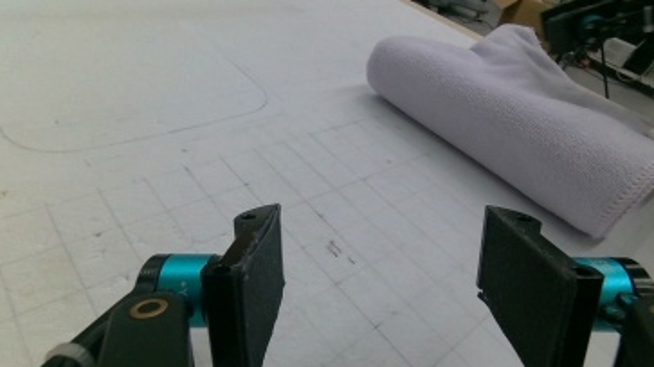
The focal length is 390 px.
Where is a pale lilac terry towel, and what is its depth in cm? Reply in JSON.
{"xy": [573, 148], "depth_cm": 20.6}
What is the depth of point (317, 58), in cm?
32.8
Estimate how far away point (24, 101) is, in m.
0.20
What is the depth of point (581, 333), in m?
0.07
